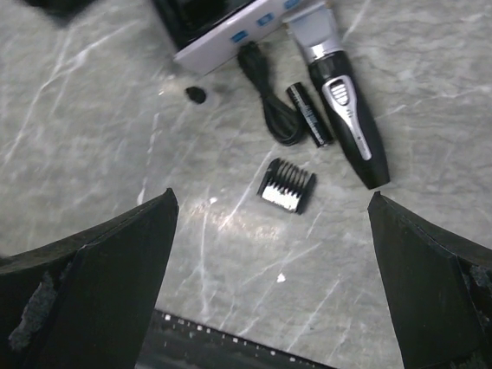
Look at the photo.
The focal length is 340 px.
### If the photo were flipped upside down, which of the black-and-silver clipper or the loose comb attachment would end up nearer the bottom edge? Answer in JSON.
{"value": "the black-and-silver clipper"}

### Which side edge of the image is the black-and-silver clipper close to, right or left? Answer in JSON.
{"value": "right"}

